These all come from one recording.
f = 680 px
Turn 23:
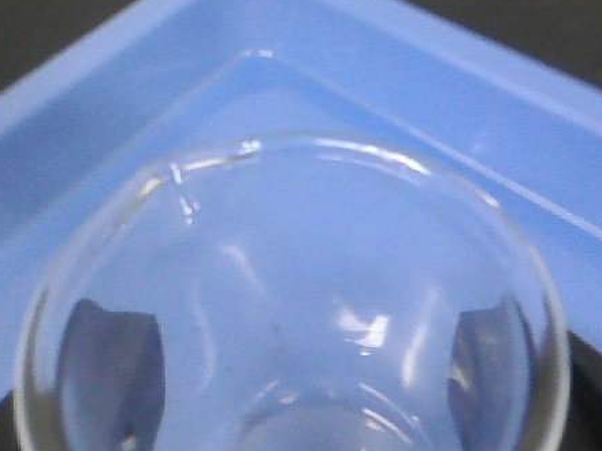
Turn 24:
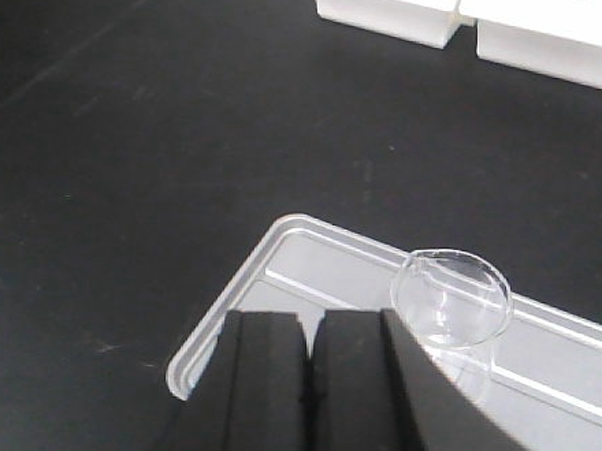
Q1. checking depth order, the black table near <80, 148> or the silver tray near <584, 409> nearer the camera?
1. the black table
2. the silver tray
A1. 2.

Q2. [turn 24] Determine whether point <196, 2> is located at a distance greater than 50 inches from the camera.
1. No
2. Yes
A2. 1.

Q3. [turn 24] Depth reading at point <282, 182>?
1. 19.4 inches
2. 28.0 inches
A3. 1.

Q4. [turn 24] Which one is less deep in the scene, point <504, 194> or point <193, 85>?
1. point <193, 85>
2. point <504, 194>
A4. 2.

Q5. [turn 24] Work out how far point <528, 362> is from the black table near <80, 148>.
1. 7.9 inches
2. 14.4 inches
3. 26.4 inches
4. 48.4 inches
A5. 2.

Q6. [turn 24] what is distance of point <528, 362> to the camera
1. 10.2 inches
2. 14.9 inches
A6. 2.

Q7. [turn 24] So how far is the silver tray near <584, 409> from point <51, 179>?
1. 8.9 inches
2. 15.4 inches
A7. 2.

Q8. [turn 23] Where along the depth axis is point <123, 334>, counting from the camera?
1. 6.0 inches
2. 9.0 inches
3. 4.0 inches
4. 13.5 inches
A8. 3.

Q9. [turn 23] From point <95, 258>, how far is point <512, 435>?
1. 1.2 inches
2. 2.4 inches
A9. 2.

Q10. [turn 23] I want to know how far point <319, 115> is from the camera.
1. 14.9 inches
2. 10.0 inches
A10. 2.

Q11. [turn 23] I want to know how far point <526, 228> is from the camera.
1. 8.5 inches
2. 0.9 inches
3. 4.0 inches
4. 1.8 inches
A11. 1.

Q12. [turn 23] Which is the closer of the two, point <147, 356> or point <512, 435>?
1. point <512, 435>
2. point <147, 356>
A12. 1.

